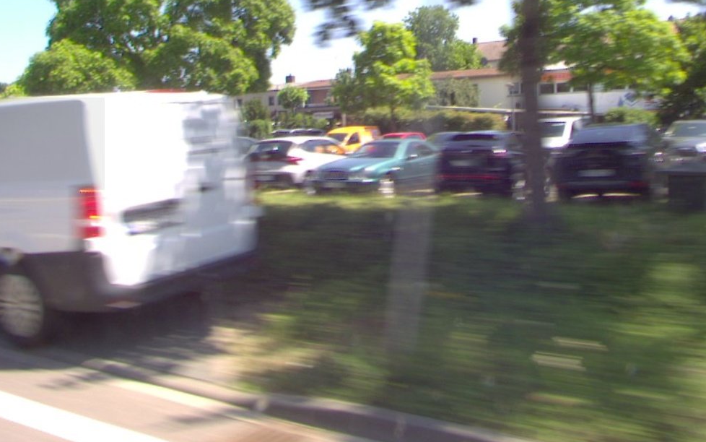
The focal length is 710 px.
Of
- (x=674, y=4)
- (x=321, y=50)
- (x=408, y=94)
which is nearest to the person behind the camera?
(x=321, y=50)

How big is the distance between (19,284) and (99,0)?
130 ft

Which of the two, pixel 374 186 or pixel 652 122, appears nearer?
pixel 374 186

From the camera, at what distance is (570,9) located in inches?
1111

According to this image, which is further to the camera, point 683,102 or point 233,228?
point 683,102

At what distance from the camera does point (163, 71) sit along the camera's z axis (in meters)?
38.5

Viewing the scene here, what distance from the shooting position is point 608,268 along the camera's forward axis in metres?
5.25

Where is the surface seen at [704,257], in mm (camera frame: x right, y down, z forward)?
(2570, 251, 5174)

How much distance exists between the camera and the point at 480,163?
13.9 meters

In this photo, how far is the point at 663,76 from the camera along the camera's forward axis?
90.1 ft

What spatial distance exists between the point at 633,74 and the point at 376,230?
2396 centimetres

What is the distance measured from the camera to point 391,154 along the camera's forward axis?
17.9 meters

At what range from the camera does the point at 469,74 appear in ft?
244

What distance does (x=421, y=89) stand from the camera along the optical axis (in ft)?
116

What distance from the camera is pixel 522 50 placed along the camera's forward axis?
6557 mm

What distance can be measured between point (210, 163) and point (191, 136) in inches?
11.5

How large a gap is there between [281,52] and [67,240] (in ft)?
131

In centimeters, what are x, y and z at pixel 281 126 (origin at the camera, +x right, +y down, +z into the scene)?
(-631, -810, 6239)

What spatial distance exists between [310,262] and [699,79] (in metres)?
40.2

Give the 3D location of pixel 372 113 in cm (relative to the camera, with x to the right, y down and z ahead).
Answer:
(121, -613, 4153)

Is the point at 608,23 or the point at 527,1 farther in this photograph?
the point at 608,23

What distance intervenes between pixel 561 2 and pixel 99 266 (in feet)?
91.9

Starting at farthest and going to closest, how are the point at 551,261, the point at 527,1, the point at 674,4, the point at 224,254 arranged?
the point at 674,4
the point at 527,1
the point at 224,254
the point at 551,261
